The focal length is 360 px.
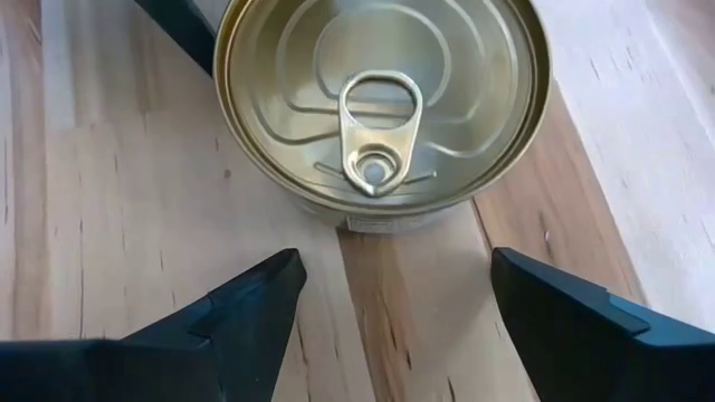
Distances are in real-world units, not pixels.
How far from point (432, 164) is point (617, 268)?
0.070m

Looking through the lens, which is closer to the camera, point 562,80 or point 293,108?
point 293,108

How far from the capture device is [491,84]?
0.084 meters

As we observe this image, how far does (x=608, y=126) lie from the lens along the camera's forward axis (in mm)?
117

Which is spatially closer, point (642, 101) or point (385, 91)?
point (385, 91)

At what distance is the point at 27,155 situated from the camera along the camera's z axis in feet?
0.367

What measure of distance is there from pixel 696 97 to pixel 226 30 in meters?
0.147

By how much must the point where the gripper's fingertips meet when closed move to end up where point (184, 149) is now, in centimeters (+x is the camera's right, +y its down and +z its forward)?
(-6.5, -3.5, 0.4)

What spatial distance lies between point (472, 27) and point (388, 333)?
80 mm

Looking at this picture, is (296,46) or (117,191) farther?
(117,191)

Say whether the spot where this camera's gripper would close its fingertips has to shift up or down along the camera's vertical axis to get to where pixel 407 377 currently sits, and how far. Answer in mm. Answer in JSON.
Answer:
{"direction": "down", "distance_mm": 29}

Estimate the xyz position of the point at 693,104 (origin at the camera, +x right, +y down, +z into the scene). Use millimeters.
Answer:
(110, -32, 120)

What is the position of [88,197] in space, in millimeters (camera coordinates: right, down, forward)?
(-82, -2, 109)

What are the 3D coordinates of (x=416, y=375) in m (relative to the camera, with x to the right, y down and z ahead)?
(0.015, 0.047, 0.099)

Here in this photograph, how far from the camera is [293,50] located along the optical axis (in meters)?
0.084

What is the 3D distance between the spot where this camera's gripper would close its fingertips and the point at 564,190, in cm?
5.7

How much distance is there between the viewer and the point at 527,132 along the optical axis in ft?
0.268

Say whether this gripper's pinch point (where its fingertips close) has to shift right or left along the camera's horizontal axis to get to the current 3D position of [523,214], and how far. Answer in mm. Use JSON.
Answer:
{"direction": "right", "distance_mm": 39}

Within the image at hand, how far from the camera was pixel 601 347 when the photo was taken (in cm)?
6.4

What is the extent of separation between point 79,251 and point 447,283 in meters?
0.106

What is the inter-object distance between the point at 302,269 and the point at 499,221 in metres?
0.060

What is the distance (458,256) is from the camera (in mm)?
103

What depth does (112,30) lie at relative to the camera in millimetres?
122

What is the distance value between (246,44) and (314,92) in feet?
0.061

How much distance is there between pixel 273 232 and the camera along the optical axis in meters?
0.103
